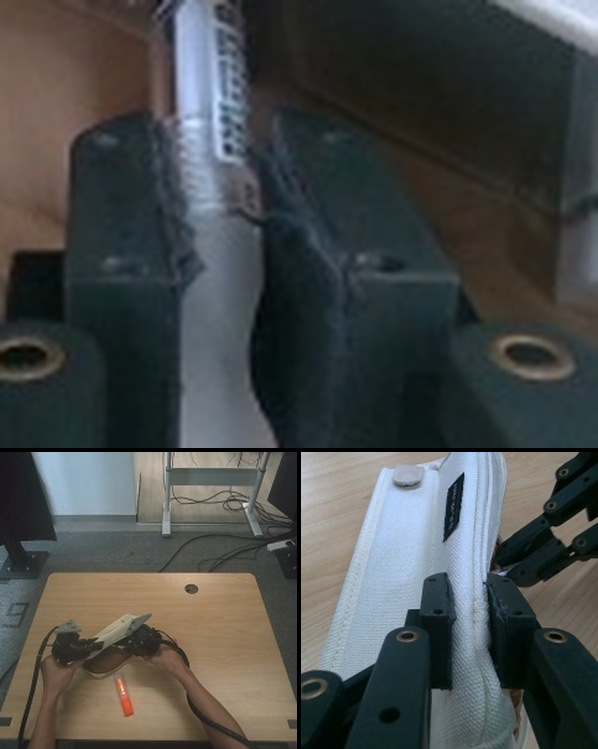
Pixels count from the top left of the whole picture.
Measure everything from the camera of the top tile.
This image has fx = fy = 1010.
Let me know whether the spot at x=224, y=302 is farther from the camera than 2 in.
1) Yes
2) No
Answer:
1
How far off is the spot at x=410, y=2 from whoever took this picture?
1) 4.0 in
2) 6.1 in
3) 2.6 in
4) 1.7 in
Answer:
2
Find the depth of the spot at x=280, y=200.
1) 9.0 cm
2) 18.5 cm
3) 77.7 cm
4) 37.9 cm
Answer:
1
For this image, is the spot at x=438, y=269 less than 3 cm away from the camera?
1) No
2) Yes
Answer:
1
